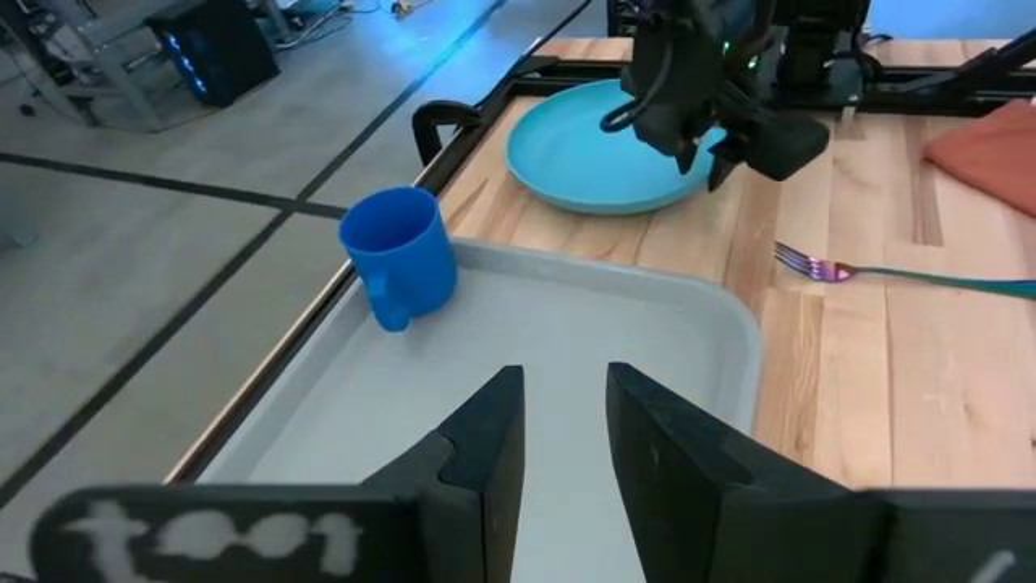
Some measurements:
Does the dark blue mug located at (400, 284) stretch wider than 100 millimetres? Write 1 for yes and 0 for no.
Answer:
0
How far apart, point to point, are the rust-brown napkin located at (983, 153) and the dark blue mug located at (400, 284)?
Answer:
That's roughly 583 millimetres.
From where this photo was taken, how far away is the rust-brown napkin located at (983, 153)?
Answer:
517 millimetres.
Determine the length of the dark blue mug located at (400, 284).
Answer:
About 119 millimetres.
